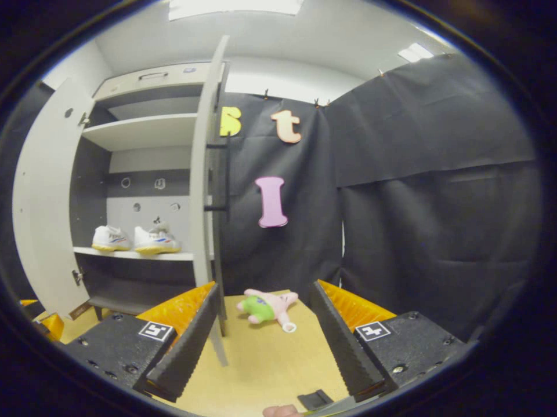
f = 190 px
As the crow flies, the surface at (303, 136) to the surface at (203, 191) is 103 centimetres.
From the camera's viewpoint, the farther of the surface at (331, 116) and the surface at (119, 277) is the surface at (331, 116).
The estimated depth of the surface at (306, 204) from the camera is 106 centimetres.
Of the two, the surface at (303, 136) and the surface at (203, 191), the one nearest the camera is the surface at (203, 191).
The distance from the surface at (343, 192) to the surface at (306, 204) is 24 centimetres.
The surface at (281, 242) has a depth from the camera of 100 centimetres.
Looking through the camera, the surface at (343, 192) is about 106 centimetres away.
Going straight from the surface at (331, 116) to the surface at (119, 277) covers 157 centimetres.
